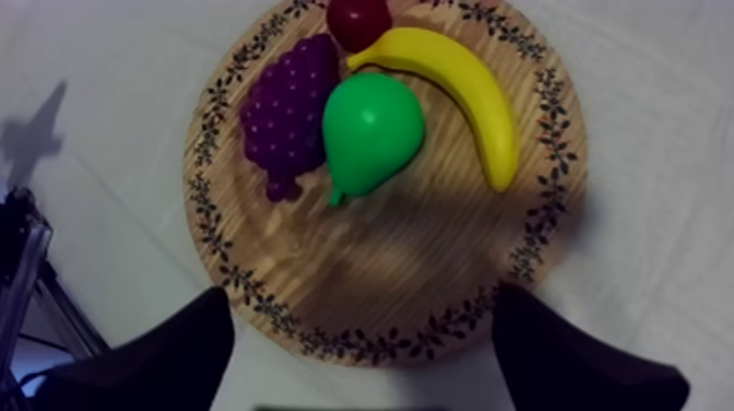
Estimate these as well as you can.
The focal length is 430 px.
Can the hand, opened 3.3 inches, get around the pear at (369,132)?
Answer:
yes
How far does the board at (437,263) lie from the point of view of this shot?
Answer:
10.7 inches
